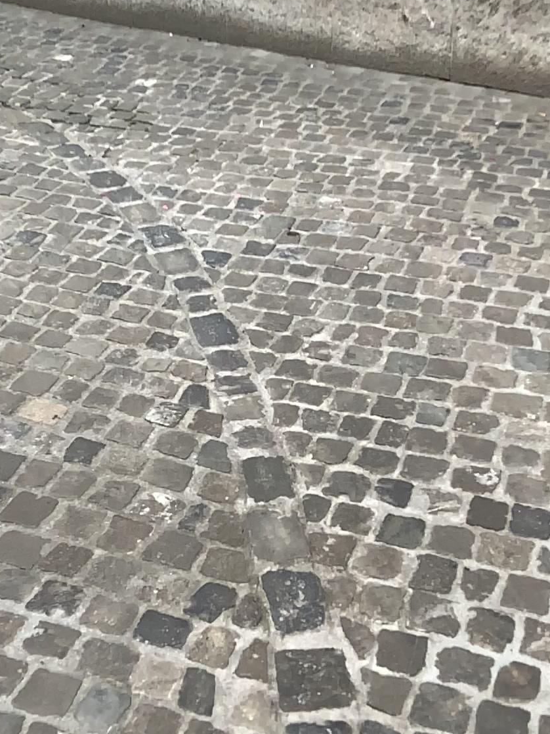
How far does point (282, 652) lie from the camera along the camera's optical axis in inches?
74.4

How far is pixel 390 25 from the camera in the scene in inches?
190

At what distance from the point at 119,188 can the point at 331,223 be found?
79 cm

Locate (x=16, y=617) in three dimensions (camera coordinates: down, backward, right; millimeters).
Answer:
(464, -1947, -480)

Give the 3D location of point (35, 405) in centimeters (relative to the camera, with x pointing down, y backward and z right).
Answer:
(9, -253, -58)

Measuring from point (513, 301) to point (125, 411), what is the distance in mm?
1160

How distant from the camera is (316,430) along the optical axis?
2467 millimetres

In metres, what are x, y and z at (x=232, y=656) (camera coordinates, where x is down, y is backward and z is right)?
(0.51, -1.88, -0.08)

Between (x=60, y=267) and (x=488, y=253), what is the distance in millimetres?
1321

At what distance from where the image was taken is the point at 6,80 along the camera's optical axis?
15.6 ft

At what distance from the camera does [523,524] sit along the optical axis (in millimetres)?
2167

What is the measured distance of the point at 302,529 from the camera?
2176 millimetres

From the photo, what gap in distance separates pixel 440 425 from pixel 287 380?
41 cm

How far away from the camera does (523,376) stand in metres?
2.63

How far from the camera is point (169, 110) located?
445 cm

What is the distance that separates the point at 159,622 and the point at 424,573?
0.52m

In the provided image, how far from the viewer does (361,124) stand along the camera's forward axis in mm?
4306
